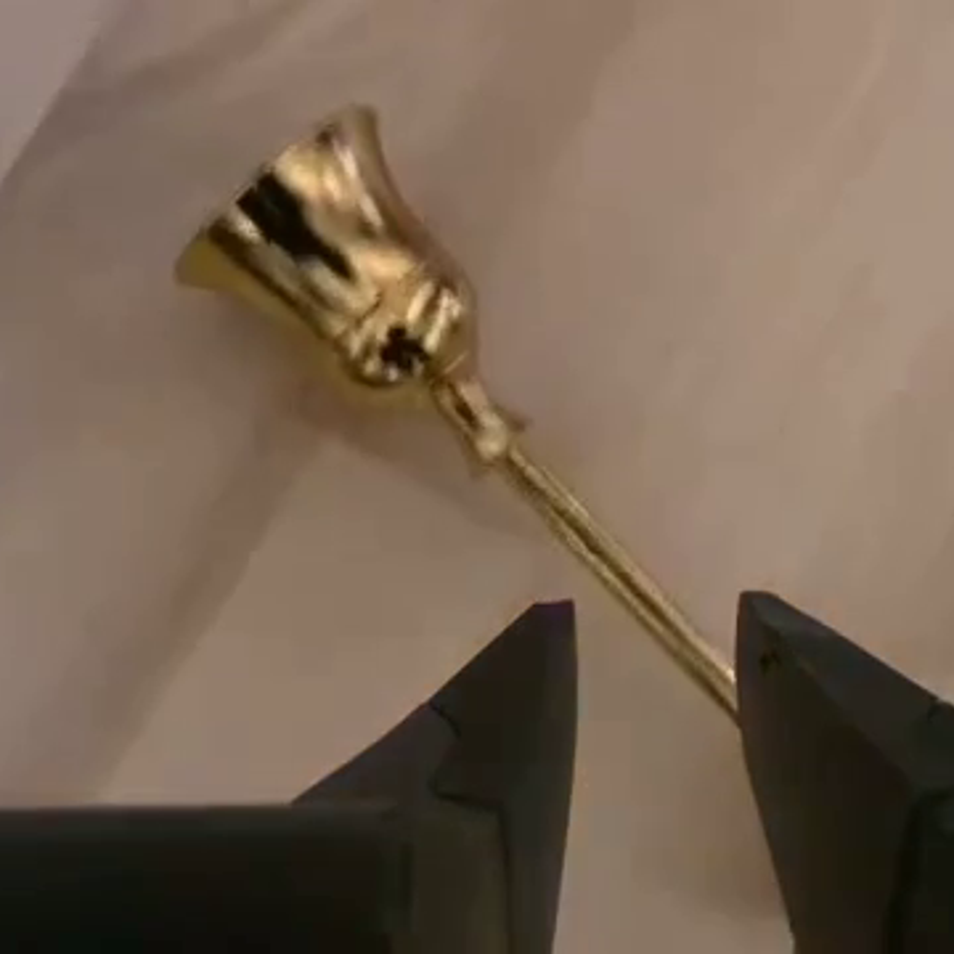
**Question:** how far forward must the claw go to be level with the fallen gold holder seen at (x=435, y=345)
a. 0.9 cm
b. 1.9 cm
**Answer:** b

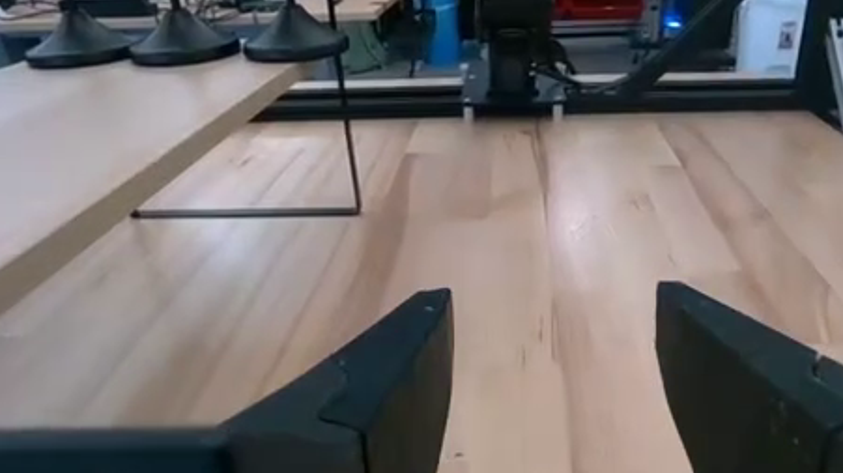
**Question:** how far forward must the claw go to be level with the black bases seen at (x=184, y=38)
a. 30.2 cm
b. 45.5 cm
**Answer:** a

